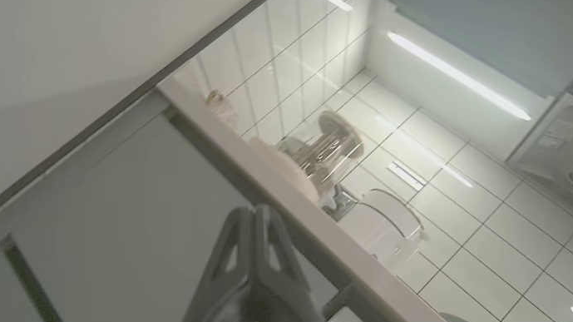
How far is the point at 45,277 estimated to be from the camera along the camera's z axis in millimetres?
673

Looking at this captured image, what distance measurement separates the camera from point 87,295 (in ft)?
2.139

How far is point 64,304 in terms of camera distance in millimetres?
650

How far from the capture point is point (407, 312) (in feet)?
1.763
